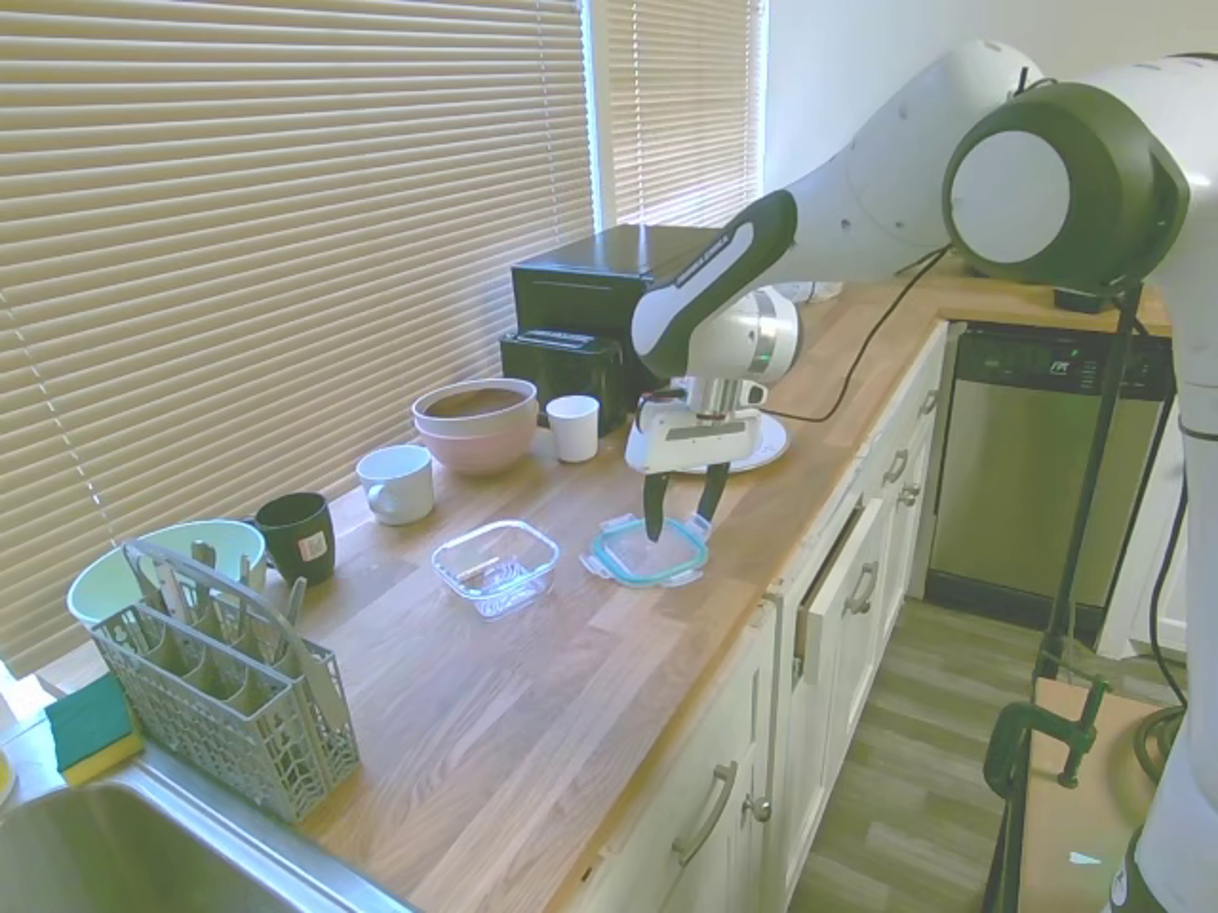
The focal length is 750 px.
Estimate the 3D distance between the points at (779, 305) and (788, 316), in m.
0.02
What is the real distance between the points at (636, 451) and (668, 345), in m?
0.17
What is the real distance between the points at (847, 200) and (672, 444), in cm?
37.9
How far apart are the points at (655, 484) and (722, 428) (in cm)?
11.2
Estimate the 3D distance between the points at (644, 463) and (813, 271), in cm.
32.3
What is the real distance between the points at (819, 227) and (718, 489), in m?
0.45
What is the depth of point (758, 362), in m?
0.77
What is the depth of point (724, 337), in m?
0.75
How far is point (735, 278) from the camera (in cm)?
63.8
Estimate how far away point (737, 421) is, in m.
0.95
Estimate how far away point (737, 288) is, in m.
0.65
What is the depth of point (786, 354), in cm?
77.3
